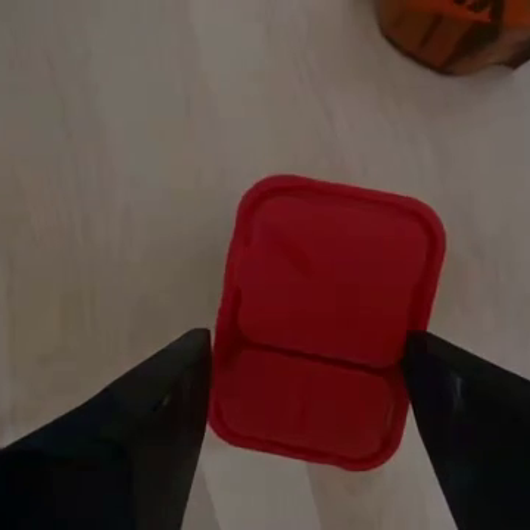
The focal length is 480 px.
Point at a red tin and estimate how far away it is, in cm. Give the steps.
Pixel: (327, 318)
Edge pixels: (293, 457), (350, 186)
Size in pixels = sqrt((350 - 293)^2 + (457 - 186)^2) = 277 px
True size: about 6.4 cm
Distance = focal length * true size / size in pixels = 480 * 6.4 / 277 = 11.1 cm
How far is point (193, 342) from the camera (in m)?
0.097
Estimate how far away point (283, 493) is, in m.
0.196
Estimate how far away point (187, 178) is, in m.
0.184
